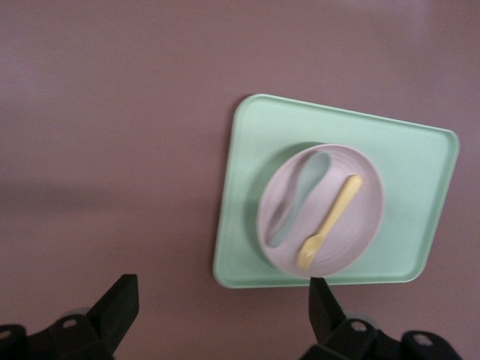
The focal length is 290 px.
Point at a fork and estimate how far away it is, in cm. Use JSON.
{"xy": [312, 244], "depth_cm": 41.7}
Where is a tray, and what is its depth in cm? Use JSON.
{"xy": [414, 155], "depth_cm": 45.3}
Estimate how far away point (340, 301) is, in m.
0.48
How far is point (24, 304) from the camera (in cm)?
34.1
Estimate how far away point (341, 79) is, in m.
0.39
